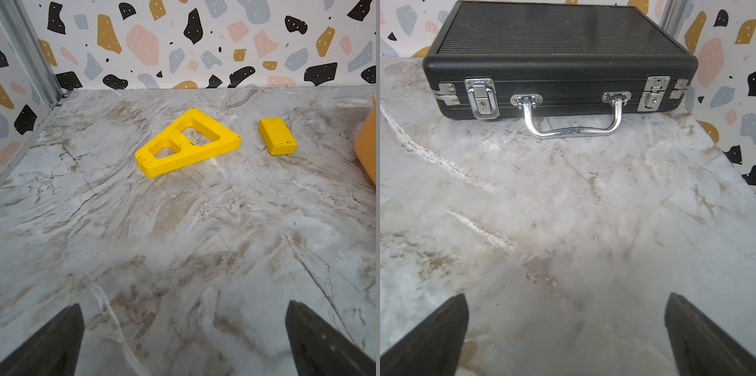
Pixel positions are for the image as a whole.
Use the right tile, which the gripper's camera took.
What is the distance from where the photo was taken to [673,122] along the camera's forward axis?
0.910ft

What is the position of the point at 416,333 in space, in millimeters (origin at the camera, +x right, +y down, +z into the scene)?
(-51, 45, 70)

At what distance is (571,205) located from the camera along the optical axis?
7.57 inches

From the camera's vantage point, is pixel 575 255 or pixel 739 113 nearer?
pixel 575 255

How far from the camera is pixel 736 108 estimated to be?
297 mm

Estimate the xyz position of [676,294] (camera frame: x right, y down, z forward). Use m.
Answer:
(0.077, 0.070, 0.149)

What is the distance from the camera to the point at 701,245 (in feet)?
0.586

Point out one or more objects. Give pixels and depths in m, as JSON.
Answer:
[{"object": "black briefcase", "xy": [557, 39], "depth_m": 0.245}]

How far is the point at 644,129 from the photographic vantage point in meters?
0.265

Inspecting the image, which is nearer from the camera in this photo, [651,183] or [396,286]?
[396,286]

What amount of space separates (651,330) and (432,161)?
23.3 cm

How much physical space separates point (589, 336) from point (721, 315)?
0.096 metres

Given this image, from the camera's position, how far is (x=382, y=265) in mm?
151

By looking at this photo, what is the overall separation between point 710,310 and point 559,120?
0.731 feet

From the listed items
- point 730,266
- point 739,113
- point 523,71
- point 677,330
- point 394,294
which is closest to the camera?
point 677,330

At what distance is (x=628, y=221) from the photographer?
18.7 cm

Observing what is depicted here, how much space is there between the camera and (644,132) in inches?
10.25

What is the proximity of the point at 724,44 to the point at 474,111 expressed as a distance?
0.360 m
